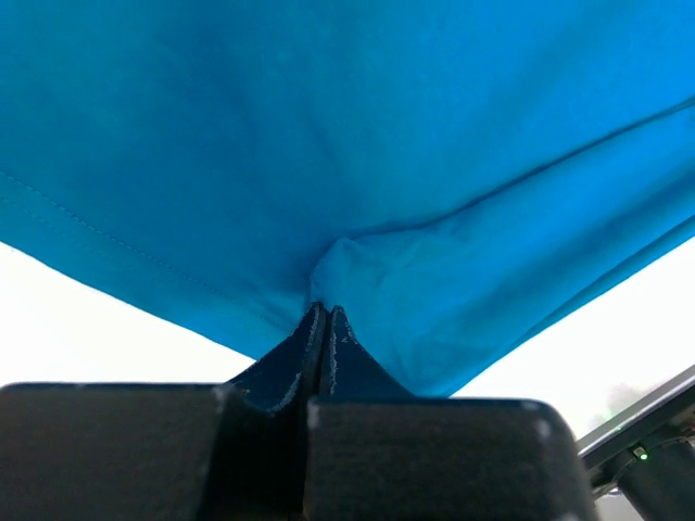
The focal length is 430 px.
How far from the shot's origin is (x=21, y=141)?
110 mm

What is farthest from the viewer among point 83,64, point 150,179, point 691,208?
point 691,208

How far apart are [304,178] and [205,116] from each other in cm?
3.5

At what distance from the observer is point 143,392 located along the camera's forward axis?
0.110 ft

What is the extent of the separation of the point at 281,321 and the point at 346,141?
74mm

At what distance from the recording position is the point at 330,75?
0.121 m

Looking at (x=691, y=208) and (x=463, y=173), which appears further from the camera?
(x=691, y=208)

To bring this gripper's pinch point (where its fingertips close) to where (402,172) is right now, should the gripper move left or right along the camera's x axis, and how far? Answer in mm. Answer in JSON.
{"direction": "right", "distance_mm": 25}

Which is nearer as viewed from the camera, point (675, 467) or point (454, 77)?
point (454, 77)

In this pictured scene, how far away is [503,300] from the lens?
0.631 feet

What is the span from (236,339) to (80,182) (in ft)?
0.256

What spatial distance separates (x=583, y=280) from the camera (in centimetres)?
18.8

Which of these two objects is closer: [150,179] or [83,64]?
[83,64]

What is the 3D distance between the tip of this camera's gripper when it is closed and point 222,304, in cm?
4.0

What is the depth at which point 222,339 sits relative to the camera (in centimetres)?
16.5

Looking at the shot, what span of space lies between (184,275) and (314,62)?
81mm

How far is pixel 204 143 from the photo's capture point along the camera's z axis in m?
0.123

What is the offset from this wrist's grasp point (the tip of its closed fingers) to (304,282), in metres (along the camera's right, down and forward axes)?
(-0.010, -0.010, 0.012)

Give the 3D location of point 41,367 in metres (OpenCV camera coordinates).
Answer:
(-0.109, 0.038, 0.151)

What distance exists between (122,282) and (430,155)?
112mm

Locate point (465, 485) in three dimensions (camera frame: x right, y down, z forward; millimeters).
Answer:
(8, 15, 29)

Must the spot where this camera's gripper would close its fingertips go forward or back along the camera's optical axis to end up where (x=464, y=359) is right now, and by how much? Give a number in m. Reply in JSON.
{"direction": "forward", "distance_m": 0.051}

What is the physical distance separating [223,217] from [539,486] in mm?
125

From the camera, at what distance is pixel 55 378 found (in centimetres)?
15.6

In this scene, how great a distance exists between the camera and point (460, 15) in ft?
0.399

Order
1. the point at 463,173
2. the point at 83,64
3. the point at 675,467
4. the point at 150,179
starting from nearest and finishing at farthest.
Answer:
1. the point at 83,64
2. the point at 150,179
3. the point at 463,173
4. the point at 675,467

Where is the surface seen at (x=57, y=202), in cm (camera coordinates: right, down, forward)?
(-8.3, -1.7, 12.1)
